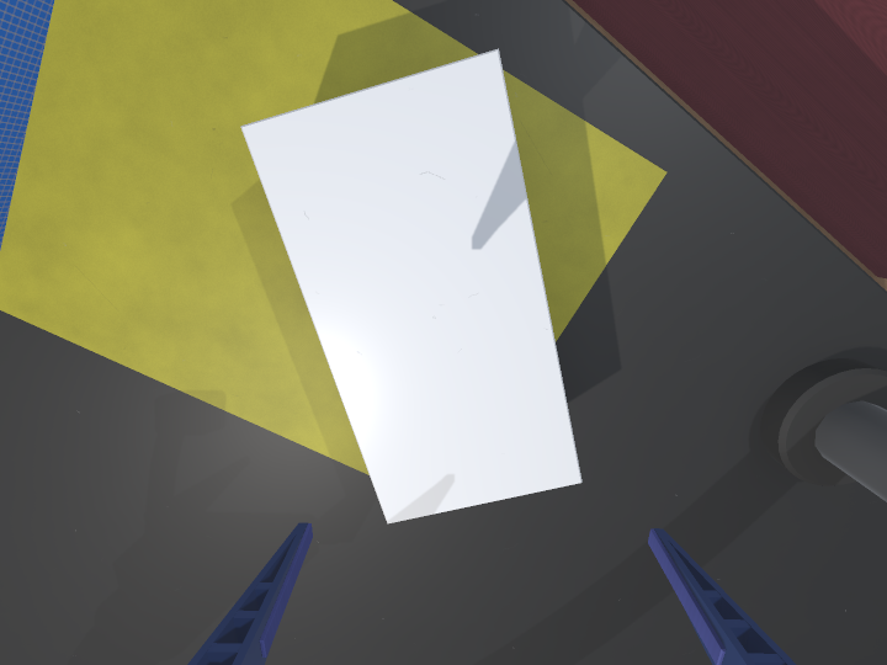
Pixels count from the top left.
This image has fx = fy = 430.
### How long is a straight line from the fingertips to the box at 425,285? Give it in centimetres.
11.4 cm

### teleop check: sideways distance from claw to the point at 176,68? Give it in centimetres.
Left by 16.2 cm

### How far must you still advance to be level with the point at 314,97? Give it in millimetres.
181 mm

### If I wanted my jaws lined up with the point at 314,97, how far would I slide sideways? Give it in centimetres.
Left by 8.6 cm

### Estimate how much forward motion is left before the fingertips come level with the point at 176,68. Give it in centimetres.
18.0 cm

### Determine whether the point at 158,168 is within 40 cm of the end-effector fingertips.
Yes

